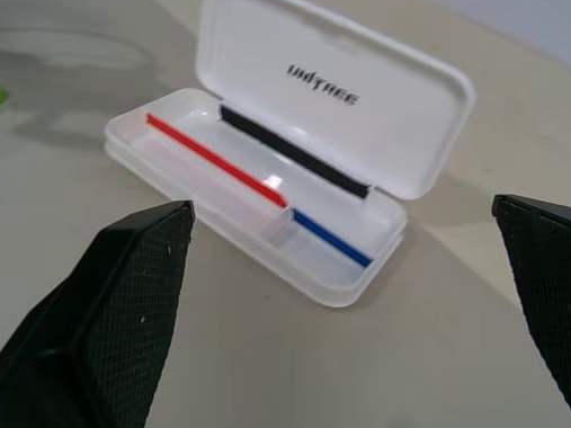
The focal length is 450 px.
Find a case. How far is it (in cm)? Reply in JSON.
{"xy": [321, 122], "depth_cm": 30.8}
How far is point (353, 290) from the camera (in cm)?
23.7
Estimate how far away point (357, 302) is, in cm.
24.9
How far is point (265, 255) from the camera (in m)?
0.26
